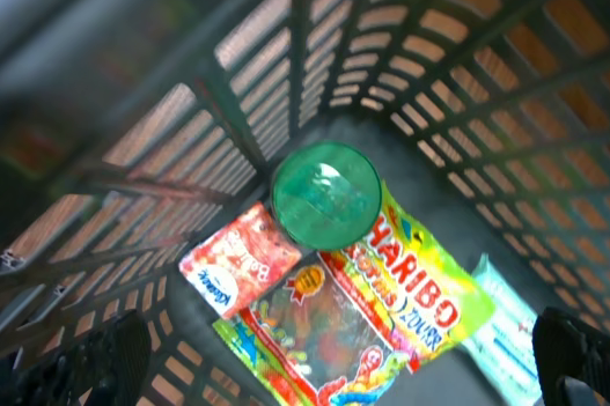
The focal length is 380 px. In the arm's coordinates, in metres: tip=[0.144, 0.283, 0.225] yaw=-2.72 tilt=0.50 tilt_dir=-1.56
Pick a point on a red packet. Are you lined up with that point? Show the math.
Red packet: at (239, 263)
Going straight down, the gripper lands at: (288, 243)
Gap right in the image: about -0.034 m
Gap up in the image: about -0.013 m
Image right, in the arm's axes = (cos(yaw), sin(yaw)) = (cos(-2.72), sin(-2.72)) = (-0.912, -0.409)
Image up, in the arm's axes = (-sin(yaw), cos(yaw)) = (0.409, -0.912)
Move = gap right * image right + gap up * image up = -0.034 * (-0.912, -0.409) + (-0.013) * (0.409, -0.912) = (0.026, 0.026) m
Target = tip + move = (0.144, 0.283) + (0.026, 0.026) = (0.170, 0.309) m
Distance to move = sqrt(0.026^2 + 0.026^2) = 0.037 m
Lined up (within 0.02 m)? 0.037 >= 0.02, so no
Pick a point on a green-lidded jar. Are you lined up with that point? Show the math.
Green-lidded jar: at (325, 193)
Going straight down, the gripper lands at: (288, 243)
Gap right in the image: about 0.017 m
Gap up in the image: about 0.036 m
Image right, in the arm's axes = (cos(yaw), sin(yaw)) = (cos(-2.72), sin(-2.72)) = (-0.912, -0.409)
Image up, in the arm's axes = (-sin(yaw), cos(yaw)) = (0.409, -0.912)
Move = gap right * image right + gap up * image up = 0.017 * (-0.912, -0.409) + 0.036 * (0.409, -0.912) = (-0.001, -0.040) m
Target = tip + move = (0.144, 0.283) + (-0.001, -0.040) = (0.143, 0.243) m
Distance to move = sqrt((-0.001)^2 + (-0.040)^2) = 0.040 m
Lined up (within 0.02 m)? 0.040 >= 0.02, so no
